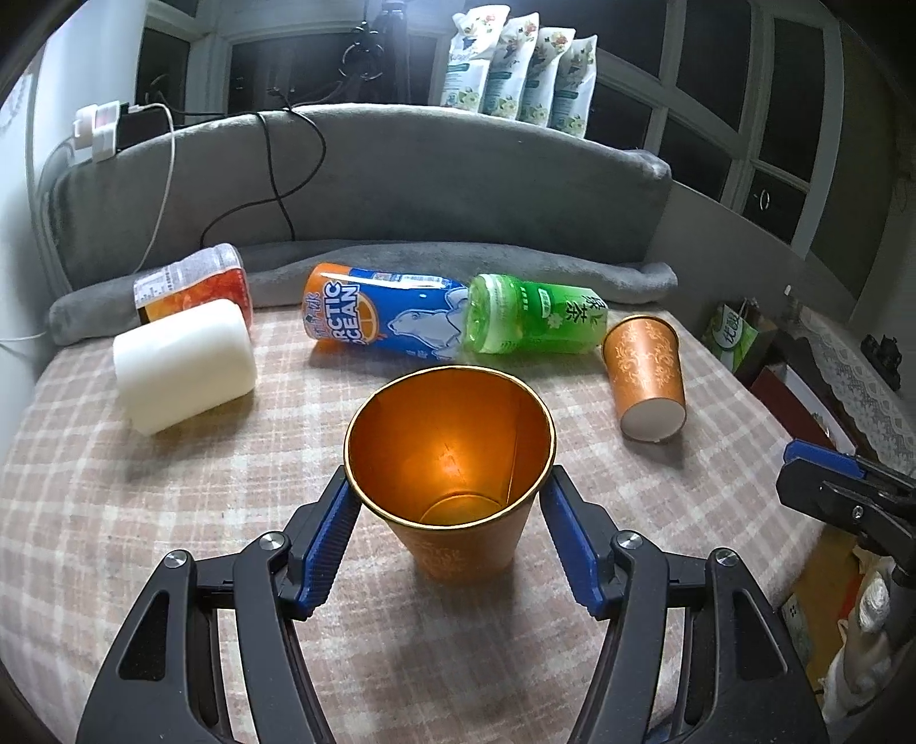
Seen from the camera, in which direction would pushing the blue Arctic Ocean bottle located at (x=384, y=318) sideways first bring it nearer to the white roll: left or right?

left

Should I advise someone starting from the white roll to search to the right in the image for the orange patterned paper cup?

yes

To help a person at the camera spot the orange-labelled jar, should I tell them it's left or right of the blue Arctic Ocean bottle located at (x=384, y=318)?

left

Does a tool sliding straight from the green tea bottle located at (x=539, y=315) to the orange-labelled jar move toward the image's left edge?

yes

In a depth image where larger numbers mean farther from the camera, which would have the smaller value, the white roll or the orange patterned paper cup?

the orange patterned paper cup

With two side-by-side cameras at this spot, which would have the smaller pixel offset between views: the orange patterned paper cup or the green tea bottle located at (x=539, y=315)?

the green tea bottle

